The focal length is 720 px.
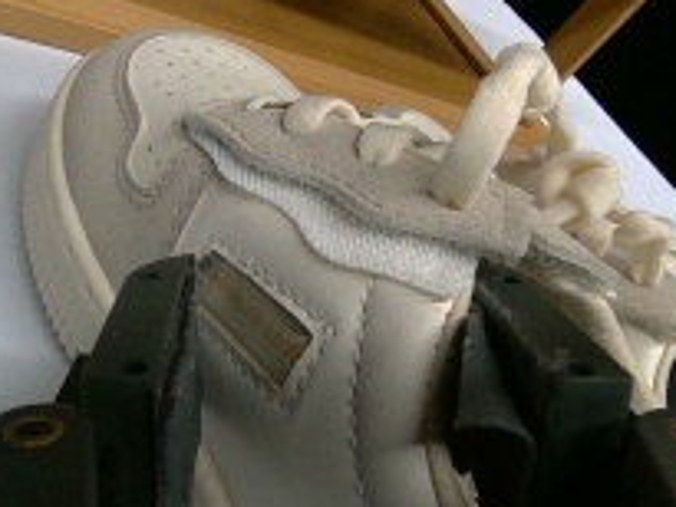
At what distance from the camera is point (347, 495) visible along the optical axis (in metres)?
0.084

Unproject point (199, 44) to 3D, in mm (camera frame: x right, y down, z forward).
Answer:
(-31, -47, 160)

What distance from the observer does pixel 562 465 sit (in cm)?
7.4

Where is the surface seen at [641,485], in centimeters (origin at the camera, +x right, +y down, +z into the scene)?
(2.8, 2.1, 6.8)

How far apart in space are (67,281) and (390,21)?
28.5cm

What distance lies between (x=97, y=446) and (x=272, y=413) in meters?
0.025

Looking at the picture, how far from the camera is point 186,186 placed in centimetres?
10.8

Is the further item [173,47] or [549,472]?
[173,47]

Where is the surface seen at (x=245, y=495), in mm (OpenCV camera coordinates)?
(-12, 31, 91)

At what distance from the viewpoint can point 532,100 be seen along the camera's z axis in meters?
0.103

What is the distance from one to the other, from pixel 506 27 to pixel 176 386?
1.669ft

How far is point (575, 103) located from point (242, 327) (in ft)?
1.495

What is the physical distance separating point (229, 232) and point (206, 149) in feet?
0.051

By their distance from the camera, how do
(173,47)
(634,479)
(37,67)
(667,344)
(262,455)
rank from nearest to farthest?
(634,479) < (262,455) < (667,344) < (173,47) < (37,67)

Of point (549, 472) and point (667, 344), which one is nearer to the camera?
point (549, 472)

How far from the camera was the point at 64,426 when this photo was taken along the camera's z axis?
65 millimetres

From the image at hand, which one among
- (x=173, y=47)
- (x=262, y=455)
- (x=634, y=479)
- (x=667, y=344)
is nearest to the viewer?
(x=634, y=479)

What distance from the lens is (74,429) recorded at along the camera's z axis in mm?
65

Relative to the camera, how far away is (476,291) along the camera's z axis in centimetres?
9.5

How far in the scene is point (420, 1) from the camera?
423 mm

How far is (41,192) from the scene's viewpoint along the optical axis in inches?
5.21

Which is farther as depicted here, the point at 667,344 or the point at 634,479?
the point at 667,344
